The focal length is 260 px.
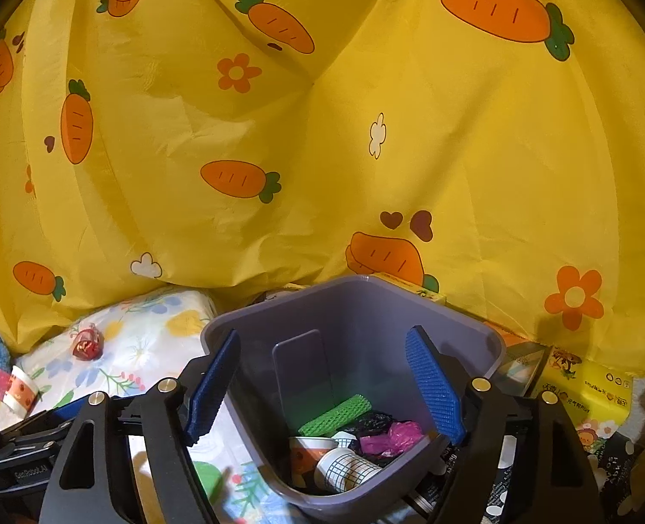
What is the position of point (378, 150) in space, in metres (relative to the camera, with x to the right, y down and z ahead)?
(0.085, -0.170, 0.372)

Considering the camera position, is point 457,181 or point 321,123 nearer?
point 457,181

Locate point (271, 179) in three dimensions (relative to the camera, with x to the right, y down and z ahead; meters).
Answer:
(-0.106, -0.173, 0.527)

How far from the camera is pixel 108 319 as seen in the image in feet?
1.331

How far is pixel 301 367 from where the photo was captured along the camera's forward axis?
34.1 cm

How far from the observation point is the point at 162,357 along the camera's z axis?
0.319m

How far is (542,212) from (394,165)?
0.705 feet

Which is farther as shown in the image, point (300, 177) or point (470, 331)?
point (300, 177)

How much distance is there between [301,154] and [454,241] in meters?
0.346

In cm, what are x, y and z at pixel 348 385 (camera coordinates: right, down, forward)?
(4.3, 20.3, 39.9)

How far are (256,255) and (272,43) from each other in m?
0.446

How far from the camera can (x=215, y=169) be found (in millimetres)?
478

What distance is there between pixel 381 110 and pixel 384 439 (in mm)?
486

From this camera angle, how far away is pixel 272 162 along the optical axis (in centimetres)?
51.0

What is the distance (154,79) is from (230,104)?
185mm

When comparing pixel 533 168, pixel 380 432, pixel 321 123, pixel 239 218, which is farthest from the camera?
pixel 239 218

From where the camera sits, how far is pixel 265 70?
0.396 metres

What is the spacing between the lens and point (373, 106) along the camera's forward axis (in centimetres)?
35.5

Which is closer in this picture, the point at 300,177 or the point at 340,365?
the point at 340,365

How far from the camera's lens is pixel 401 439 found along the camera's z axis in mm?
283

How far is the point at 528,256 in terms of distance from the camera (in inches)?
9.68

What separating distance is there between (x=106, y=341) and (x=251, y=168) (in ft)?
1.469

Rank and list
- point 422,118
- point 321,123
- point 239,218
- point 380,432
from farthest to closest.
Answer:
point 239,218 > point 321,123 > point 380,432 > point 422,118
